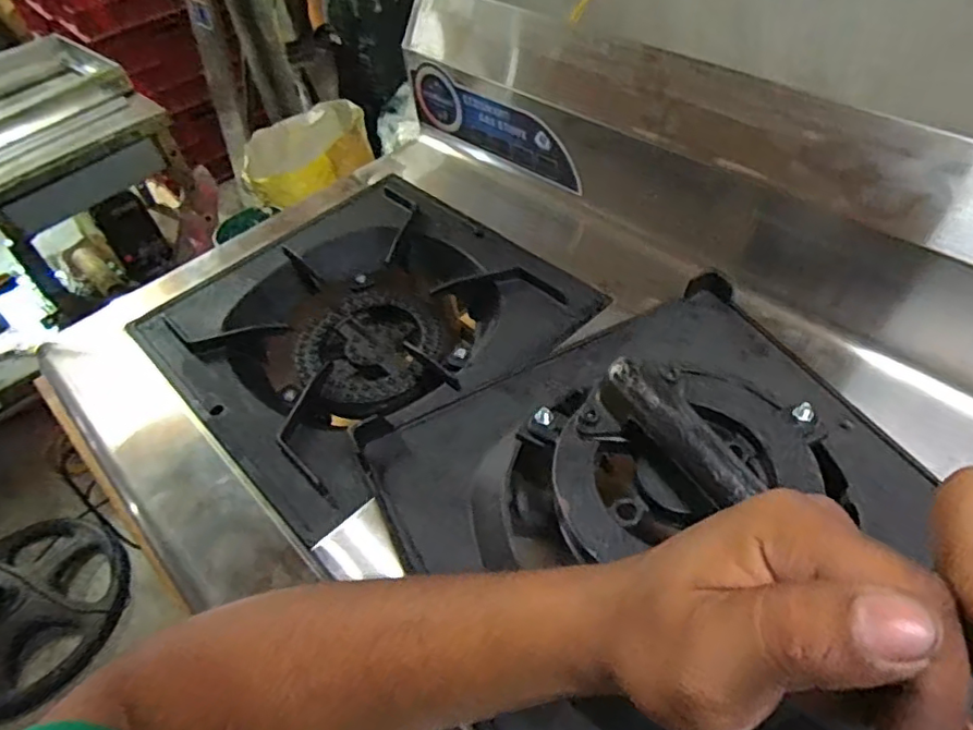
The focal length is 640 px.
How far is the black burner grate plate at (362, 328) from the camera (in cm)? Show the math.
Opposite edges: (296, 539), (600, 290)
Physical size ~ 34.3 cm
Size in the image = sqrt((600 - 296)**2 + (539 - 290)**2) = 393 px
Distance from the camera = focal length * physical size / size in the image = 640 * 34.3 / 393 = 55.9 cm
